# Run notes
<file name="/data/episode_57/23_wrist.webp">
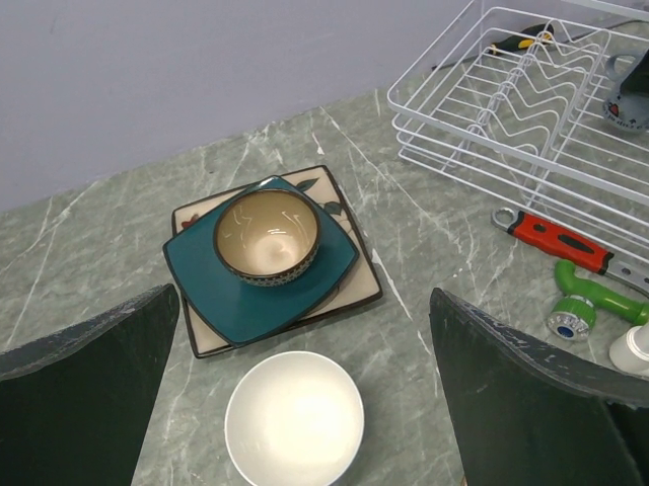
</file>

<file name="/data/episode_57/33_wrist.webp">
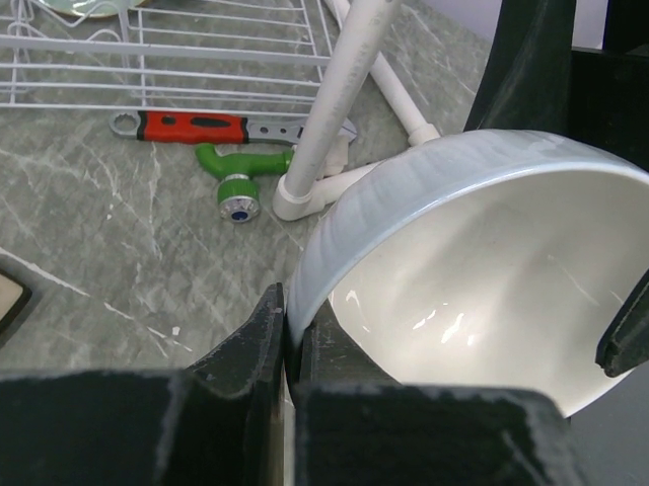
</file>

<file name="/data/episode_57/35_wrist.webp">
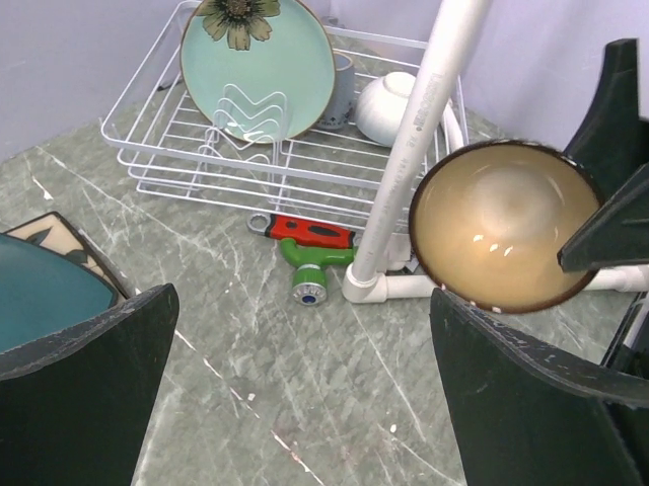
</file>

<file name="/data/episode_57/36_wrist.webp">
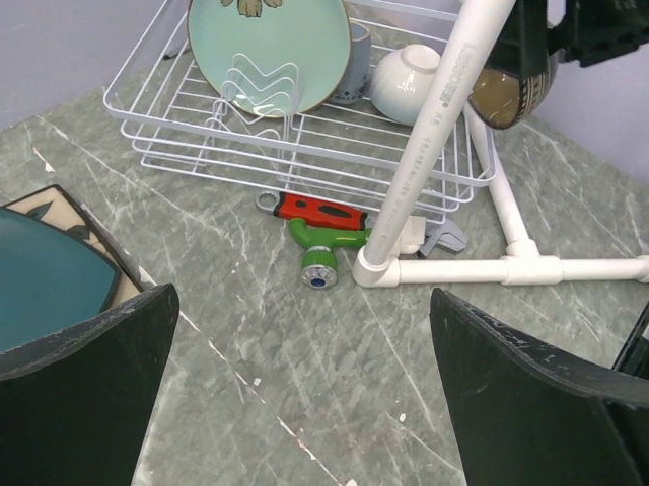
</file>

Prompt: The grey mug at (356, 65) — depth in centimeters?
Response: about 56.9 cm

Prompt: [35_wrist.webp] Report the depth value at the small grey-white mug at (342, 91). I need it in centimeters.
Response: about 60.1 cm

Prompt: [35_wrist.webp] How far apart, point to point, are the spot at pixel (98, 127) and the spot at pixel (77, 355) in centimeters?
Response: about 61.8 cm

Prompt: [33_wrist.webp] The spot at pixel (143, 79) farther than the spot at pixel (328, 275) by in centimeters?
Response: about 32.5 cm

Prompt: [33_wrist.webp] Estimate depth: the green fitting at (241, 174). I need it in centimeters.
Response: about 41.5 cm

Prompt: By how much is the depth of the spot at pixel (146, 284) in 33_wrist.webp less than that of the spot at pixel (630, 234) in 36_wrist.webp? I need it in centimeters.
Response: 20.8 cm

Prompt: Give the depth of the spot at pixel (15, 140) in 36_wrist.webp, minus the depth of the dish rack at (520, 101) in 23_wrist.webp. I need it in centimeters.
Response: -11.2 cm

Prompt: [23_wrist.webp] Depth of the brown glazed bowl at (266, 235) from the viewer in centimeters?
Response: about 49.3 cm

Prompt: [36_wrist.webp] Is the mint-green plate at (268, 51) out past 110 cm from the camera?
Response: no

